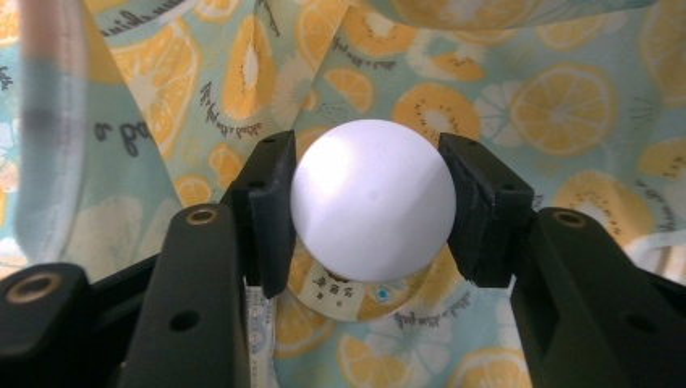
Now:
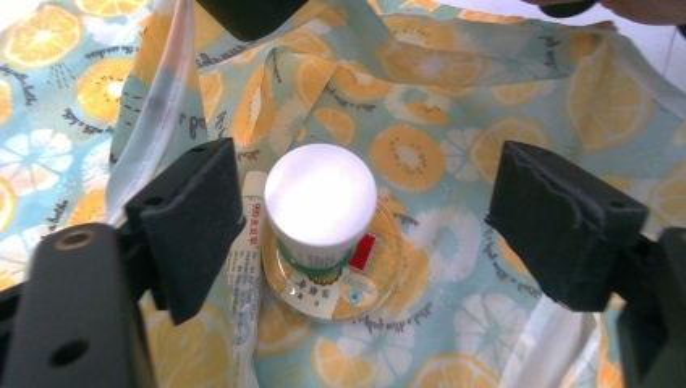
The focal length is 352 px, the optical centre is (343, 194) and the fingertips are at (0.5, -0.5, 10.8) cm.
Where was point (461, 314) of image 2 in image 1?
[504, 302]
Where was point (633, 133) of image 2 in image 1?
out of view
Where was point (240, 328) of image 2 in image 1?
[255, 335]
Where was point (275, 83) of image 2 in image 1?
[273, 38]
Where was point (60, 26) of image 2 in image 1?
out of view
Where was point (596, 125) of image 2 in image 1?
[682, 70]
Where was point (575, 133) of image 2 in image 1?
[651, 82]
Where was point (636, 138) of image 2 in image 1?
out of view
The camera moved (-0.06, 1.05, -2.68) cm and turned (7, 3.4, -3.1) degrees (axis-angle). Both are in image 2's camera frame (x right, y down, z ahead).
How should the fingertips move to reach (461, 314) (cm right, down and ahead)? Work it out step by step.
In image 1: (504, 302)
Lens distortion: small
Corrected for the turn = (504, 302) rotated by (-7, -3.4, 3.1) degrees = (479, 356)
Shift in y = 356 - 314 = 42 px
Pixels from centre = 356 - 194 = 162 px
Depth = (focal length * move down - pixels from centre * move ahead) / shift = (352 * 1.05 - 162 * (-2.68)) / 42 = (369.6 - (-434.16)) / 42 = 803.76 / 42 = 19.1 cm
Right of the camera = (x - centre x) * depth / focal length = (461 - 343) * 19.1 / 352 = 6.4 cm
Down from the camera = (y - centre y) * depth / focal length = (314 - 194) * 19.1 / 352 = 6.5 cm
From the fingertips = (right, down, depth) - fingertips = (6.4, 6.5, 19.1) - (0.5, -0.5, 10.8) = (5.9, 7.0, 8.3) cm
Between the fingers? no
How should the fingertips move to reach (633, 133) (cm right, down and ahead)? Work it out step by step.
In image 1: out of view, so can't triangulate
Estimated depth ~ 16.2 cm
Right of the camera ~ 13.5 cm
Down from the camera ~ -2.8 cm
From the fingertips = (right, down, depth) - fingertips = (13.5, -2.8, 16.2) - (0.5, -0.5, 10.8) = (13.0, -2.3, 5.4) cm
Between the fingers? no
